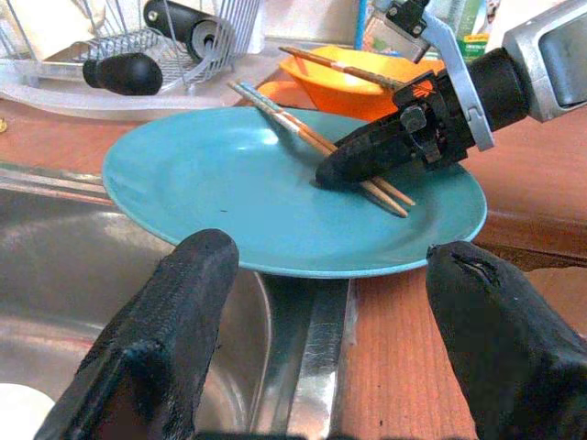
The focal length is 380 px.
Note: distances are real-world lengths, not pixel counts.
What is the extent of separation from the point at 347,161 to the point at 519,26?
120 millimetres

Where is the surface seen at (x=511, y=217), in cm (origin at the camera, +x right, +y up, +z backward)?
(16.8, 0.3, -28.8)

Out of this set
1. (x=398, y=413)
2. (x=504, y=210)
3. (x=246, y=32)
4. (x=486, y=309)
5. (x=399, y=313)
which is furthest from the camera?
(x=246, y=32)

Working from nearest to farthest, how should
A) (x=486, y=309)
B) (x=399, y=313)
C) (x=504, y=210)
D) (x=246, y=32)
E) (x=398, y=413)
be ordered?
(x=486, y=309) < (x=398, y=413) < (x=399, y=313) < (x=504, y=210) < (x=246, y=32)

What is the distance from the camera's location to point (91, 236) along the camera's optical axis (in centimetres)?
27.6

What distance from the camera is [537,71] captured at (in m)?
0.199

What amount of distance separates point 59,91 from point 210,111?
22.9 centimetres

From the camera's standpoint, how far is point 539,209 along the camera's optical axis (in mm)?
296

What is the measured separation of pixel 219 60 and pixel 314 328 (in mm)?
479

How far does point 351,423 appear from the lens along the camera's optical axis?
0.145 m

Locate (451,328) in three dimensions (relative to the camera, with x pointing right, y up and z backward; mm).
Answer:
(36, -25, -86)

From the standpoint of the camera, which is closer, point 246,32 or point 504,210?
point 504,210

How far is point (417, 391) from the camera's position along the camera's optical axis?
15.6cm

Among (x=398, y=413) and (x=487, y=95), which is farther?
(x=487, y=95)

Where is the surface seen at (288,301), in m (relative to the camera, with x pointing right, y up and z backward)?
(-0.004, -0.041, -0.190)

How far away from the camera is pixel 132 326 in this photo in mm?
62

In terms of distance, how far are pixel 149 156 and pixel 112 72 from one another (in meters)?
0.195

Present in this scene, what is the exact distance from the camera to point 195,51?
1.675ft

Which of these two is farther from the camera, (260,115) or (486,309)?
(260,115)

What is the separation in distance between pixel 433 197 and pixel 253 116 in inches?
6.45

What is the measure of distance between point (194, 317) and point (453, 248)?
0.062 metres

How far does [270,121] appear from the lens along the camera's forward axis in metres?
0.317

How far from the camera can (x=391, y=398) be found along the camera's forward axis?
15.3 centimetres
